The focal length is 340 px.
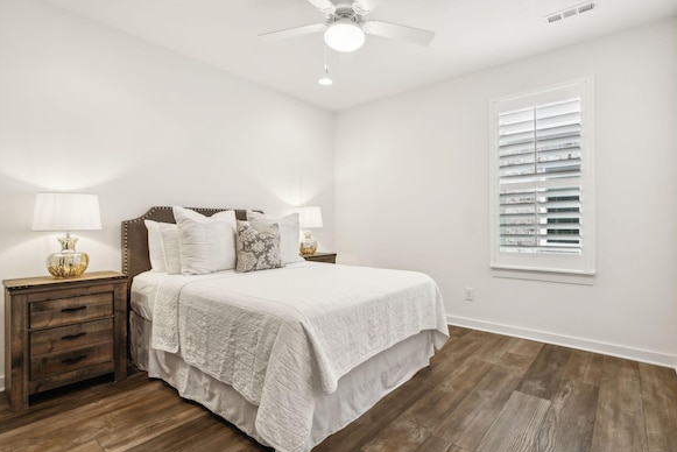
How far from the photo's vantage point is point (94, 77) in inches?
110

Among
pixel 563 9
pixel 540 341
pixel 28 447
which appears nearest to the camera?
pixel 28 447

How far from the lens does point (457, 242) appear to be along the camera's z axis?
145 inches

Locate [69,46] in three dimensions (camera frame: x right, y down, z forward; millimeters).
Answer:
(-2013, -1348, 2662)

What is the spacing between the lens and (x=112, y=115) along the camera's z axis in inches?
113

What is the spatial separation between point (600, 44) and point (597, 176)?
1.11 metres

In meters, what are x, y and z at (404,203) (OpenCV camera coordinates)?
(0.81, -0.27, 4.12)

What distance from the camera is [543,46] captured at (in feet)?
9.86

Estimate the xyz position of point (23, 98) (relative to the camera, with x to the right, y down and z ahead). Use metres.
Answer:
(-2.18, -0.89, 2.48)

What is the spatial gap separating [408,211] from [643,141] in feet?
7.21

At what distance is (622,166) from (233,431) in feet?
11.1

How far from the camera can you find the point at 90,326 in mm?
2325

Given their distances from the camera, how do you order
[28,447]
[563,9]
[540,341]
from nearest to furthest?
[28,447] < [563,9] < [540,341]

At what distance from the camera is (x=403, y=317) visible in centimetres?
225

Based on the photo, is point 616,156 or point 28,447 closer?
point 28,447

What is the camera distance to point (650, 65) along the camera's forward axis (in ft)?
8.58

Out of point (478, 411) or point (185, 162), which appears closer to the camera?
point (478, 411)

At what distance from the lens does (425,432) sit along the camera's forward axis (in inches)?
70.0

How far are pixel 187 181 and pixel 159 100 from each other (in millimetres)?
738

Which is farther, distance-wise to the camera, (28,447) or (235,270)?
(235,270)

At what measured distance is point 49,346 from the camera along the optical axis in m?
2.18

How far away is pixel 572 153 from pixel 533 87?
742mm

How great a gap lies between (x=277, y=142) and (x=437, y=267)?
2371mm
